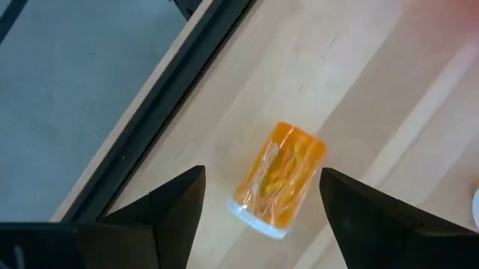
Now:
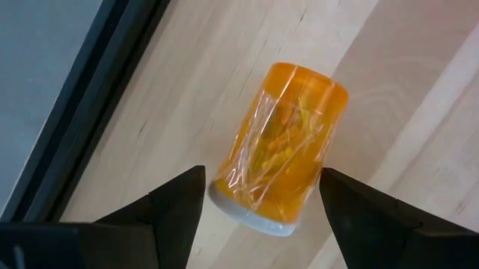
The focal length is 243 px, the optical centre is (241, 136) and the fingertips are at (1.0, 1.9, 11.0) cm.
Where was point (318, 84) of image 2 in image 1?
[307, 139]
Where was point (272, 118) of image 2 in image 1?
[276, 158]
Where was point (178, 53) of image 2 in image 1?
[210, 104]
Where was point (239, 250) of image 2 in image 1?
[242, 251]
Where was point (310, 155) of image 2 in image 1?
[298, 185]
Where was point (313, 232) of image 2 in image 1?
[298, 238]
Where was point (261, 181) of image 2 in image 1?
[266, 199]
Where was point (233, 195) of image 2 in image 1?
[246, 207]
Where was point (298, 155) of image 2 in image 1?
[291, 185]
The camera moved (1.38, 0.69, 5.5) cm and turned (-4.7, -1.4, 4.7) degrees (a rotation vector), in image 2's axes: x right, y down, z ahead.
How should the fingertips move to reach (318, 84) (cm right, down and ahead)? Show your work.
Match in image 1: (307, 139)
Lens distortion: small
Corrected for the turn = (307, 139) rotated by (4.7, 1.4, -4.7) degrees = (313, 113)
Shift in y = 113 - 84 = 29 px
Pixels from centre = 113 - 136 = -23 px
Depth = (focal length × move down - pixels from centre × move ahead) / shift = (243 × 0.69 - (-23) × 5.5) / 29 = (167.67 - (-126.5)) / 29 = 294.17 / 29 = 10.1 cm
Right of the camera = (x - centre x) × depth / focal length = (318 - 241) × 10.1 / 243 = 3.2 cm
Down from the camera = (y - centre y) × depth / focal length = (84 - 136) × 10.1 / 243 = -2.2 cm
From the fingertips = (right, down, depth) - fingertips = (3.2, -2.2, 10.1) - (1.0, 1.9, 11.0) = (2.2, -4.1, -0.9) cm
Between the fingers? no
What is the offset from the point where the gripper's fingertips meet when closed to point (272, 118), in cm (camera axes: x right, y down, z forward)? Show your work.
Match in image 1: (276, 158)
Lens distortion: small
Corrected for the turn = (276, 158) rotated by (4.7, 1.4, -4.7) degrees = (283, 135)
Shift in y = 135 - 118 = 17 px
Pixels from centre = 135 - 136 = -1 px
Depth = (focal length × move down - pixels from centre × move ahead) / shift = (243 × 0.69 - (-1) × 5.5) / 17 = (167.67 - (-5.5)) / 17 = 173.17 / 17 = 10.2 cm
Right of the camera = (x - centre x) × depth / focal length = (272 - 241) × 10.2 / 243 = 1.3 cm
Down from the camera = (y - centre y) × depth / focal length = (118 - 136) × 10.2 / 243 = -0.8 cm
From the fingertips = (right, down, depth) - fingertips = (1.3, -0.8, 10.2) - (1.0, 1.9, 11.0) = (0.3, -2.7, -0.8) cm
Between the fingers? no
